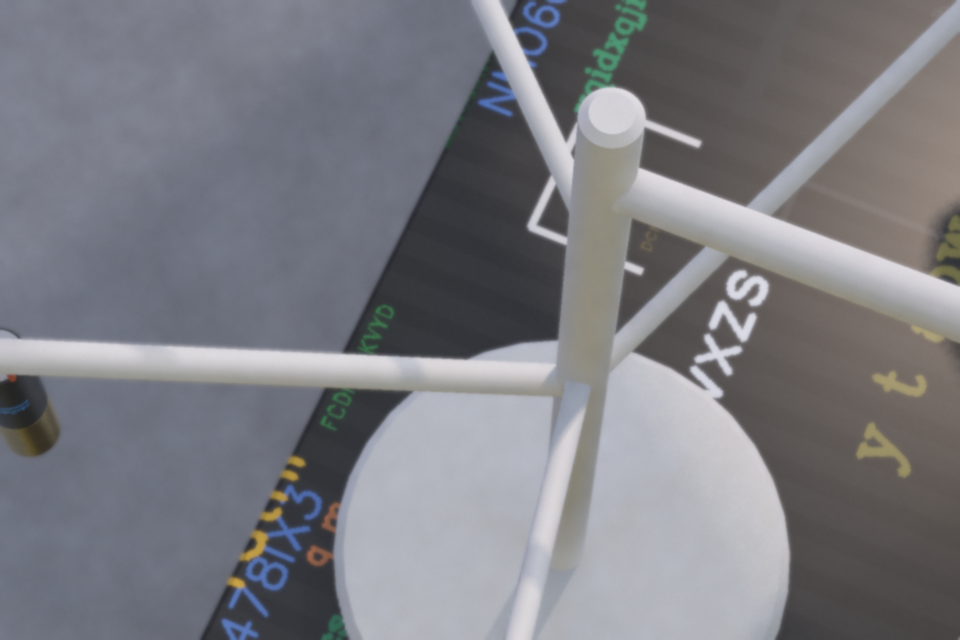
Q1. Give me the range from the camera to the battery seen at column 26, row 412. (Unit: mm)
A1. 577 mm

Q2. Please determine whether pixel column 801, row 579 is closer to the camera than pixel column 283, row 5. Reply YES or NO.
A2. YES

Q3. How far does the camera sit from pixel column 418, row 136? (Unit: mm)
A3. 1676 mm

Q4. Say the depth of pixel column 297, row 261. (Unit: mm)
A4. 1641 mm

